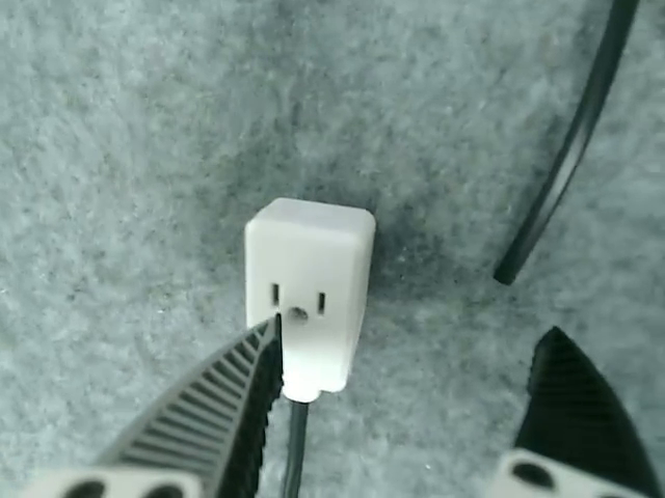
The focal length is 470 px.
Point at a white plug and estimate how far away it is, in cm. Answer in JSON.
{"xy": [308, 249], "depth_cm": 11.6}
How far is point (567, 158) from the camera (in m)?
0.114
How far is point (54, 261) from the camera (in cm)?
16.6
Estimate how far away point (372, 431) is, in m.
0.150
